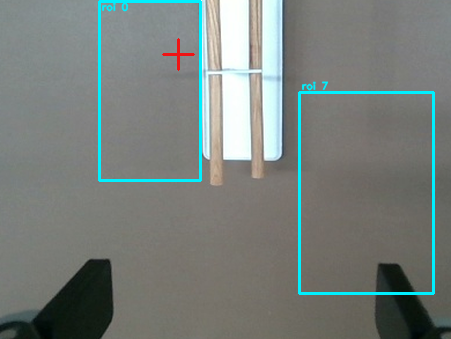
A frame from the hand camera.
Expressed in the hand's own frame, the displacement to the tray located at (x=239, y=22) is 3.1 cm left, 14.6 cm up and 39.5 cm forward.
